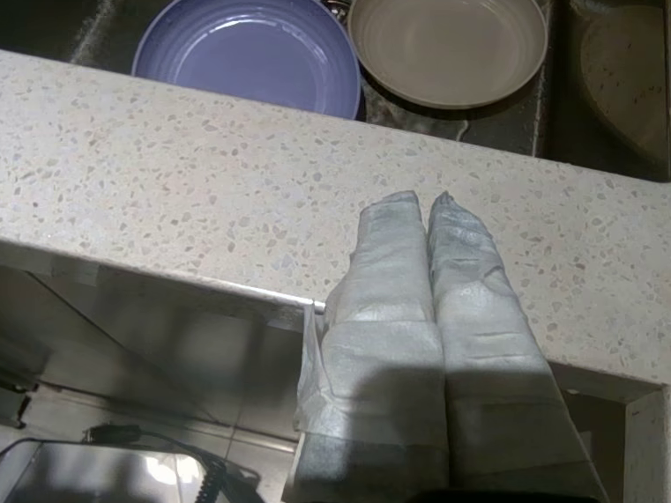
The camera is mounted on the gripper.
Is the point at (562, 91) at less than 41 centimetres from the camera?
No.

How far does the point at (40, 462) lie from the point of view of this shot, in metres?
0.780

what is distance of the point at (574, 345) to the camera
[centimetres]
23.1

